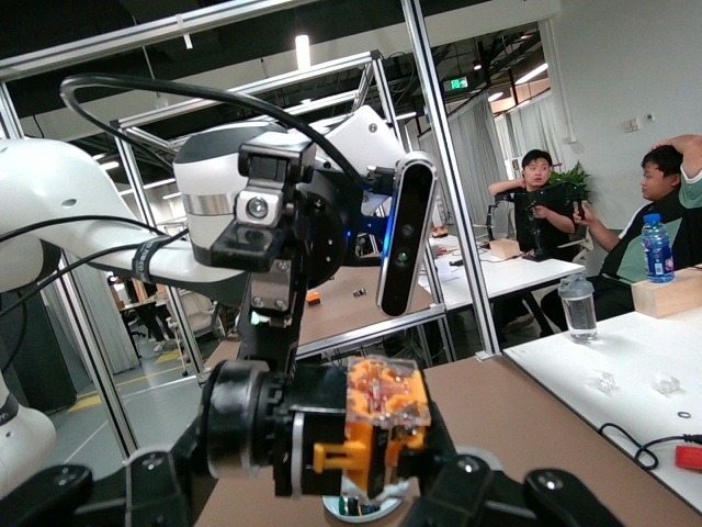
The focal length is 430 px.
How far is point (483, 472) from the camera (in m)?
0.109
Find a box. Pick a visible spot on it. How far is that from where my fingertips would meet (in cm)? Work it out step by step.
Where the fingertips would meet: pixel (325, 420), depth ≈ 16.4 cm
Box: pixel (659, 301), depth ≈ 127.3 cm
Ahead = object depth - fingertip depth = 127.3 - 16.4 = 110.9 cm
Right of the fingertips ≈ 93.8 cm
Down from the fingertips ≈ 4.9 cm
Straight-line distance = √(ahead² + right² + down²) = √(110.9² + 93.8² + 4.9²) = 145.3 cm
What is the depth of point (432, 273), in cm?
203.9
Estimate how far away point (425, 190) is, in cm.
23.4
